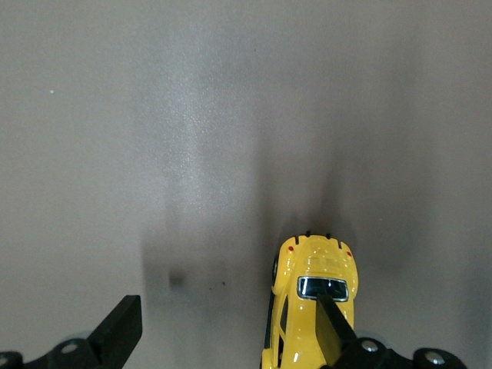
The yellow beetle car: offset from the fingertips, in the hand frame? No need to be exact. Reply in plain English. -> Estimate: 43 mm to the right, 25 mm up and 12 mm back.
